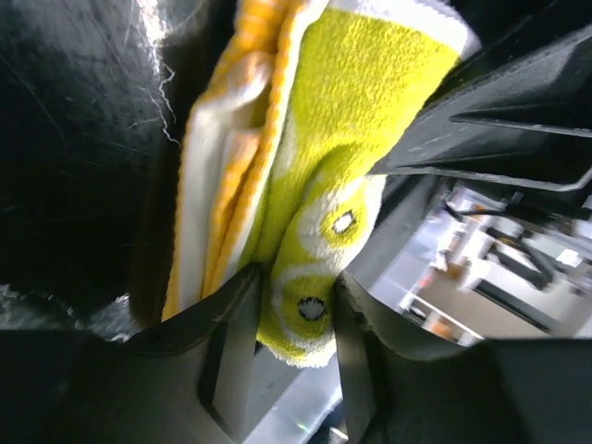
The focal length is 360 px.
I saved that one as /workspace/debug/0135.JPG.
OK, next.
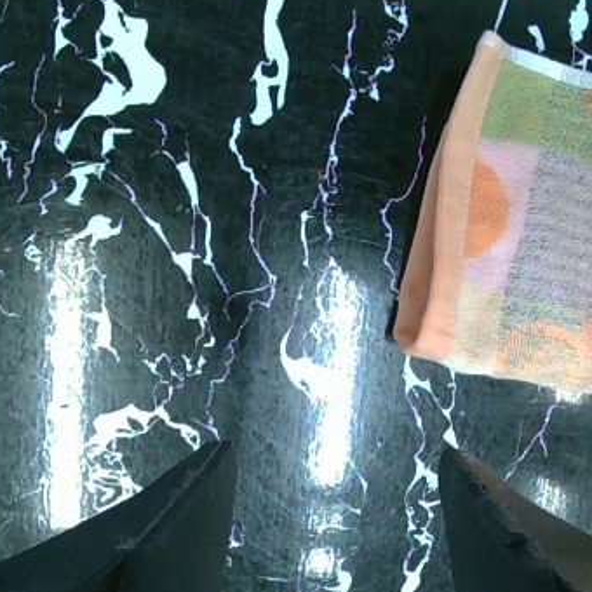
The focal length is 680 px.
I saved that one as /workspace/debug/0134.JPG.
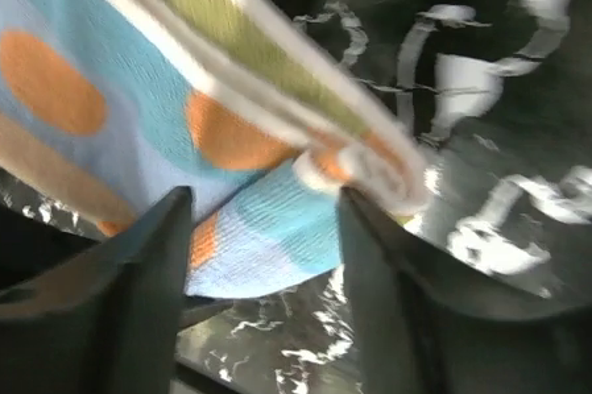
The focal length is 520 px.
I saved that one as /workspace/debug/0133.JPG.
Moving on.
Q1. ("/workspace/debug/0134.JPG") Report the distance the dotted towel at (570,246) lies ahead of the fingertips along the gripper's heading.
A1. 147 millimetres.

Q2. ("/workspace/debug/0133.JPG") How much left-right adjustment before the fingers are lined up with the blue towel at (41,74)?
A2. Left by 80 millimetres.

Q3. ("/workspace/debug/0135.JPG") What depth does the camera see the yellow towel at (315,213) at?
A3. 112 millimetres.

